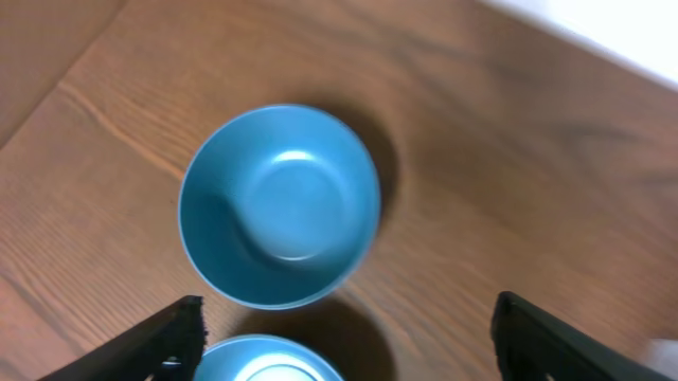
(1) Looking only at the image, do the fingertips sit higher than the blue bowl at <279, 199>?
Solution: no
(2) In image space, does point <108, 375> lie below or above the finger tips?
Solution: below
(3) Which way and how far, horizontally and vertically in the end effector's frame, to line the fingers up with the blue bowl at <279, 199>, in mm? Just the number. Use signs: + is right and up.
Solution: -62, -87
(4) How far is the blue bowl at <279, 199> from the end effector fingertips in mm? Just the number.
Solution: 258
